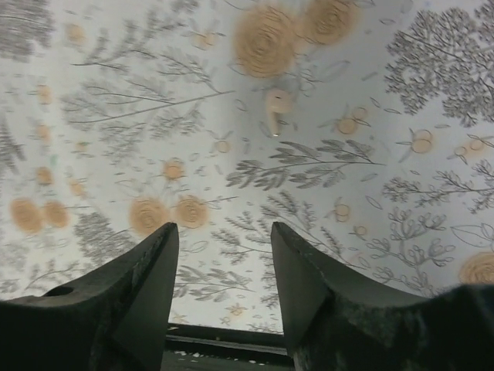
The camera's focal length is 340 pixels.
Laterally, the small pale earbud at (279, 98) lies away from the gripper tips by 3.7 centimetres to the right.
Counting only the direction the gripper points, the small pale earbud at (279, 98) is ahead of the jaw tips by 11.4 centimetres.
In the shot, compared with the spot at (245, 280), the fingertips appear higher.
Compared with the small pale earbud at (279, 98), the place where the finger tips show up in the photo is lower.
